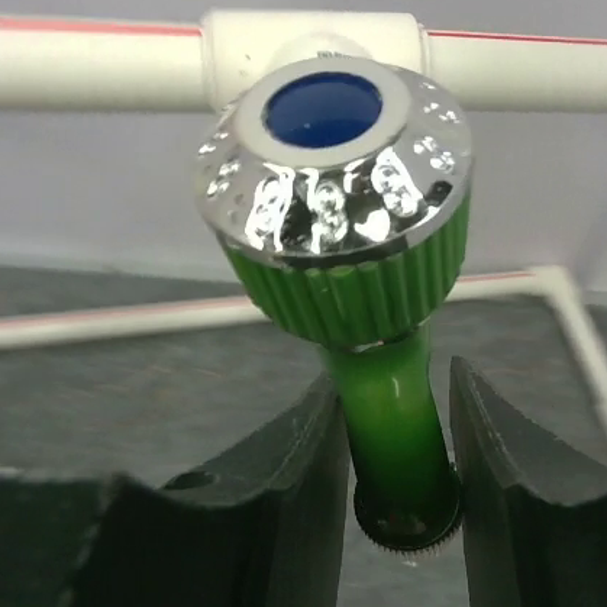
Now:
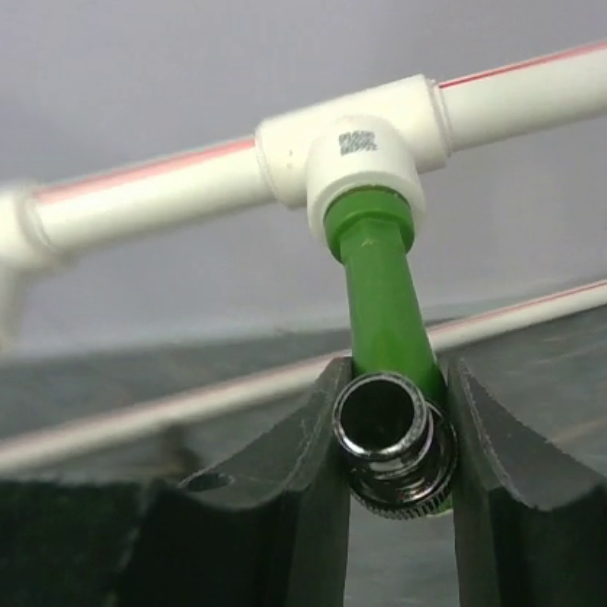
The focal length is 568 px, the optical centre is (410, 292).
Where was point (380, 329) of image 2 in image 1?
moved
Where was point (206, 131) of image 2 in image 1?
[61, 12]
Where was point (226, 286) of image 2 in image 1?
[50, 205]
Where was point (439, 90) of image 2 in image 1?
[428, 37]
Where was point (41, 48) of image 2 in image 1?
out of view
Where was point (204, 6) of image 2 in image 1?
out of view
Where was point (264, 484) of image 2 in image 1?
on the gripper
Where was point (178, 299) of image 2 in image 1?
out of view
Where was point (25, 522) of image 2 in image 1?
on the gripper
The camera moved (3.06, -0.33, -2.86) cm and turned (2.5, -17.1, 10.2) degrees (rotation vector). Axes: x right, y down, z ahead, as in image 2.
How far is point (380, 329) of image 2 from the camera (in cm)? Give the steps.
Match in image 1: it moved, so can't triangulate
Depth by eye ≈ 13.7 cm
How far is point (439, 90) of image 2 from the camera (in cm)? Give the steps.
Match in image 1: (428, 37)
Lens distortion: small
Without the rotation = (428, 37) rotated by (-2.5, 17.1, -10.2) degrees = (556, 42)
Disparity in x = 556 - 439 = 117 px
Pixels from centre = 556 - 410 = 146 px
Depth = (focal length * move right - pixels from centre * move ahead) / disparity = (568 * 3.06 - 146 * (-2.86)) / 117 = (1738.08 - (-417.56)) / 117 = 2155.64 / 117 = 18.4 cm
